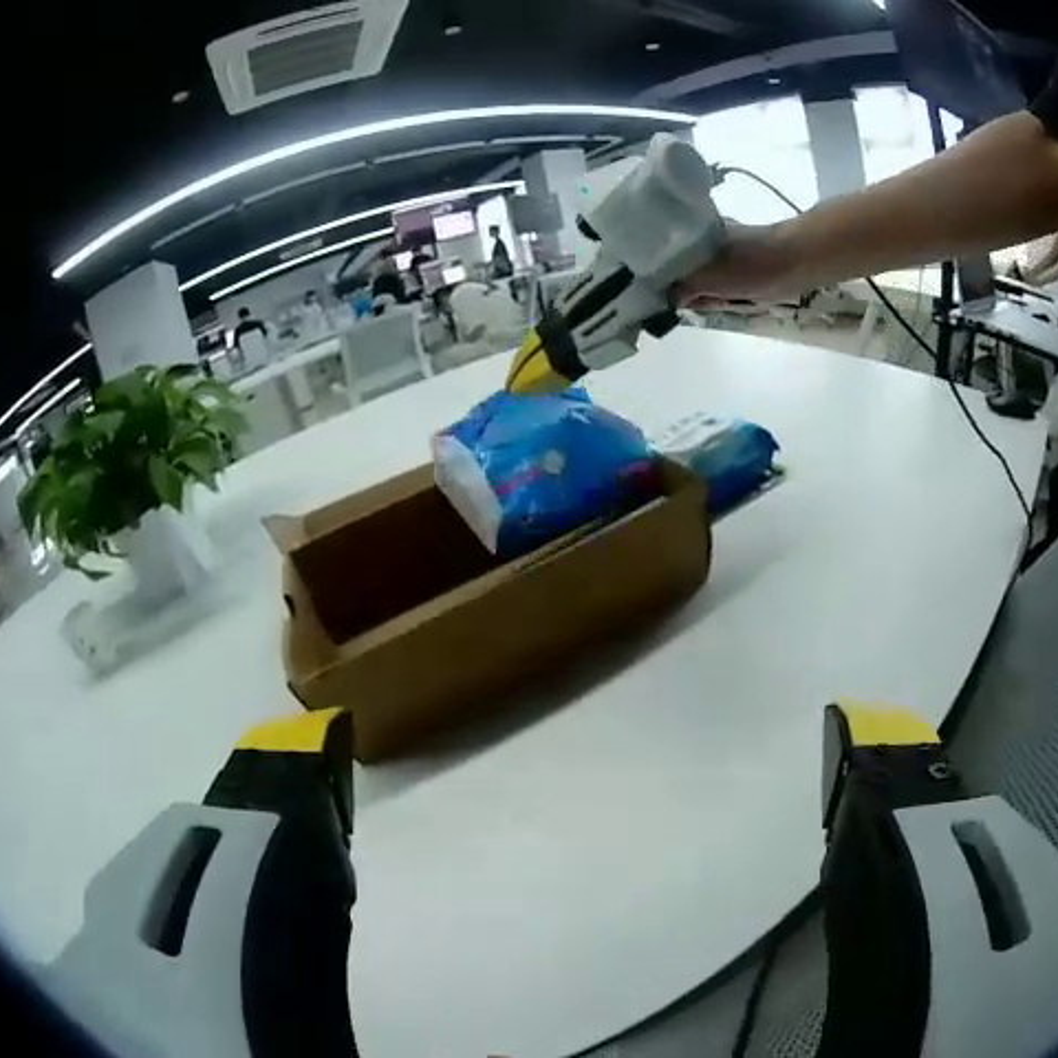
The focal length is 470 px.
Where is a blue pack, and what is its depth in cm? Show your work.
Location: (536, 463)
Opposite edges: (513, 395), (570, 527)
Apparent span = √((570 − 513)² + (527 − 395)²) = 144 px
Physical span ≈ 9.8 cm
Depth = focal length × physical span / apparent span = 470 × 9.8 / 144 = 32.0 cm
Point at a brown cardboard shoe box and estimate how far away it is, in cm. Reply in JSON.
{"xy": [408, 633], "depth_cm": 23.0}
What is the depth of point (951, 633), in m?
0.244
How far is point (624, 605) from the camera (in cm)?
30.8
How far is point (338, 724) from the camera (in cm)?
9.9
